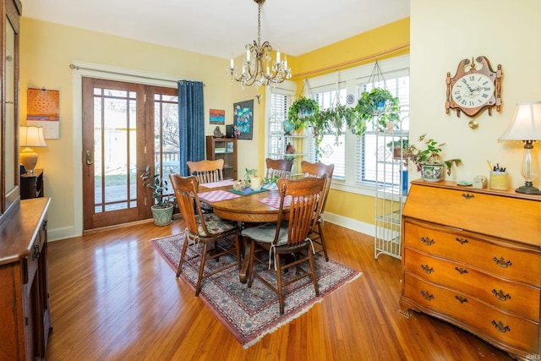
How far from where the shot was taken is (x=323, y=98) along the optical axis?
4.45 m

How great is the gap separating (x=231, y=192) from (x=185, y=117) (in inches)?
87.9

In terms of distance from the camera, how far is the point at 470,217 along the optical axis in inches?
71.3

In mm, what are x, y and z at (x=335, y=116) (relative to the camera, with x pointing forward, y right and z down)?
(3922, 904, -898)

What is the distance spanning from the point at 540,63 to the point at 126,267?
3.80 metres

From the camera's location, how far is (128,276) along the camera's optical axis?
2.68 meters

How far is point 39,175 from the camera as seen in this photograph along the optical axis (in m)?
3.08

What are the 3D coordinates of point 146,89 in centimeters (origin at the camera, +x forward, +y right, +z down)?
(425, -188, -138)

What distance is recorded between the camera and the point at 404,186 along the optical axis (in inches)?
118

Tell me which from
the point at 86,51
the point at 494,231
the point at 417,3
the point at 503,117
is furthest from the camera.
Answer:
the point at 86,51

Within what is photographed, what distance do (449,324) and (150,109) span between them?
14.5 feet

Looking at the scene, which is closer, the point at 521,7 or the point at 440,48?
the point at 521,7

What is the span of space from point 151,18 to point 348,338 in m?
3.87

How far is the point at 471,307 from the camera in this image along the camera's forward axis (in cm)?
180

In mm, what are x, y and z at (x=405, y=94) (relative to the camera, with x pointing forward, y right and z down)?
(3406, 1637, -1047)

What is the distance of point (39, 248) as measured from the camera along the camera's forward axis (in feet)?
4.84

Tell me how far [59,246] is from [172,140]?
210 centimetres

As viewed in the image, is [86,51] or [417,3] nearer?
[417,3]

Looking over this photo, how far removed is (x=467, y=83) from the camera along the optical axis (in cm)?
216

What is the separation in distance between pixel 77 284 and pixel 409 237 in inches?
112

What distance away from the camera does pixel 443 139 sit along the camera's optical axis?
92.3 inches

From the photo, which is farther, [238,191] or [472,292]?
[238,191]

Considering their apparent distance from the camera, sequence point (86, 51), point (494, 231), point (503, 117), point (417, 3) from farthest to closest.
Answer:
point (86, 51) > point (417, 3) > point (503, 117) > point (494, 231)
